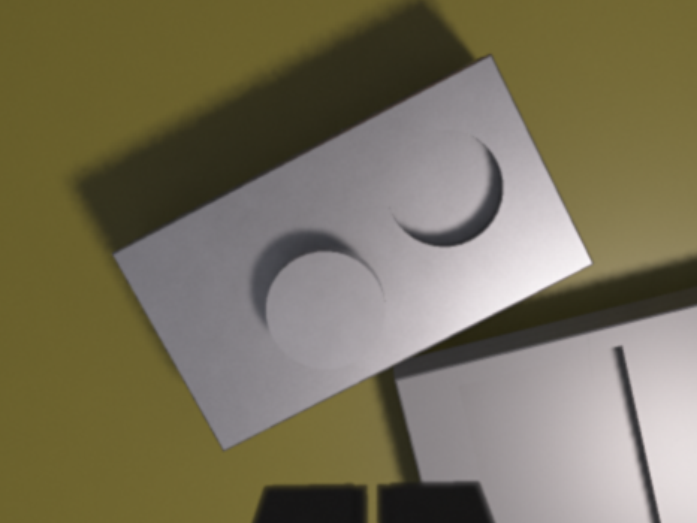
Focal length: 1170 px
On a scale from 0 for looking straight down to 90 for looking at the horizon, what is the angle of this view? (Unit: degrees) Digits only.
8

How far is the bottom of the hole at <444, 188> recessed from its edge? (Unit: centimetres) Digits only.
0.7

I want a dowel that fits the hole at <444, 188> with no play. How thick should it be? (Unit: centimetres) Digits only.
2.8

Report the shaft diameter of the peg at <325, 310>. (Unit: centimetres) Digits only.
2.8

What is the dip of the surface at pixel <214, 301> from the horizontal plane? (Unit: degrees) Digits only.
0

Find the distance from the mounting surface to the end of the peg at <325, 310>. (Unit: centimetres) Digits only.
1.0

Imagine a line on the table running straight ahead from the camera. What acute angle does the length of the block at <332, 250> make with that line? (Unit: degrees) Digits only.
58

